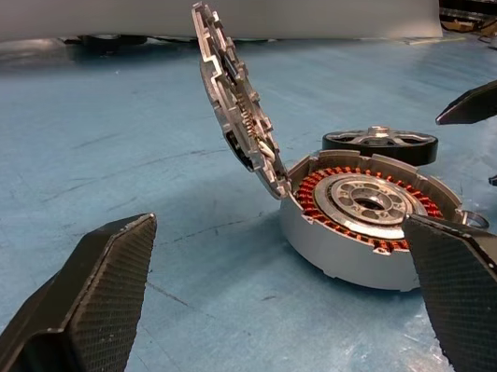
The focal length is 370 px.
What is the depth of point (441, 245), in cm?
8.6
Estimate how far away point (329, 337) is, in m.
0.152
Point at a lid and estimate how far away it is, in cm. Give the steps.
Pixel: (245, 125)
Edge pixels: (192, 9), (278, 197)
Span in the image = √((278 - 192)² + (197 - 9)²) = 207 px
Physical span ≈ 8.1 cm
Distance = focal length × physical span / span in the image = 370 × 8.1 / 207 = 14.5 cm
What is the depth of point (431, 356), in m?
0.148
